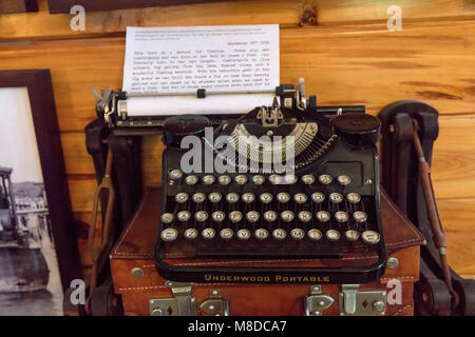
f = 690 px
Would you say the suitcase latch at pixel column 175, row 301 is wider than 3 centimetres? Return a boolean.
True

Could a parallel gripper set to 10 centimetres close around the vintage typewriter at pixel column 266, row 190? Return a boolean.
False

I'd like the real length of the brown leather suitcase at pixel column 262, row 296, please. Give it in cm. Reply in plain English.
Based on the photo, the length of the brown leather suitcase at pixel column 262, row 296 is estimated at 38.8 centimetres.

